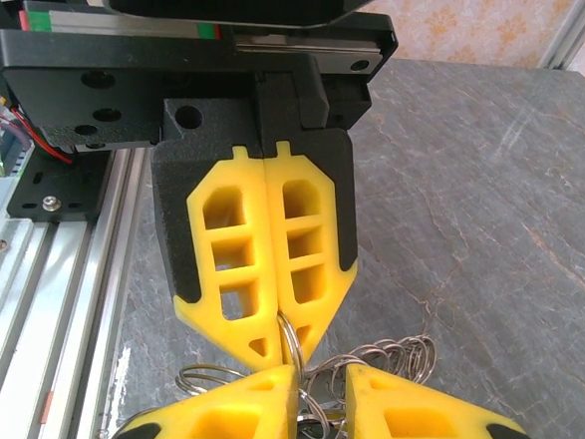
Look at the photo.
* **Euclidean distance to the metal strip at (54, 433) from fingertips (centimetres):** 23.4
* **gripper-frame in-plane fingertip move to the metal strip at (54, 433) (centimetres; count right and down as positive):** (-16.5, 13.9)
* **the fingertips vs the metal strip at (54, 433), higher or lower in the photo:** higher
